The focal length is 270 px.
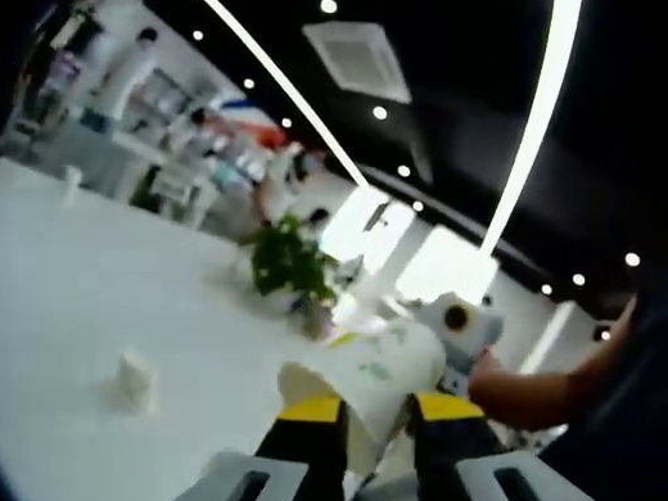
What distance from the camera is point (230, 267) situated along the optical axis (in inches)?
43.35

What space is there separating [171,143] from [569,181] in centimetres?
512.4

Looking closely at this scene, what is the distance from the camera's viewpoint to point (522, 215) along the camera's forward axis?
3207 millimetres

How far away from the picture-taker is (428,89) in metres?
2.434

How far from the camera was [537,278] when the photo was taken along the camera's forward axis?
14.174ft

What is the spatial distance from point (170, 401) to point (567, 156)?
307.0 centimetres

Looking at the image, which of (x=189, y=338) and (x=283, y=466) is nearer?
(x=283, y=466)

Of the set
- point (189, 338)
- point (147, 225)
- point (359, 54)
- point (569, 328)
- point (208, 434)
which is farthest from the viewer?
point (569, 328)

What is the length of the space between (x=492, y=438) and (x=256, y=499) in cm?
7.3

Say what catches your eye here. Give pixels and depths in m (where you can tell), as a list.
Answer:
- plant (289,262): 0.852 m
- small cup (132,379)
- counter (48,334)

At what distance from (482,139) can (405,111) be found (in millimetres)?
1060

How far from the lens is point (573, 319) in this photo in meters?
3.672

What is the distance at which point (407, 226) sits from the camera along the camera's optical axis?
5.672 metres

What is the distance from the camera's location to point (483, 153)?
9.046 feet

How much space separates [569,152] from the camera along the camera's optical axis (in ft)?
5.649

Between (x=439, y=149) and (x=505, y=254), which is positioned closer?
(x=439, y=149)

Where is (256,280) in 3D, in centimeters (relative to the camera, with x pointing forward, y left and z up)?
(90.0, 26.5, -9.7)

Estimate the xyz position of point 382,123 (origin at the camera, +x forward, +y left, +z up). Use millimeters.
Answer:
(3788, -666, 1924)
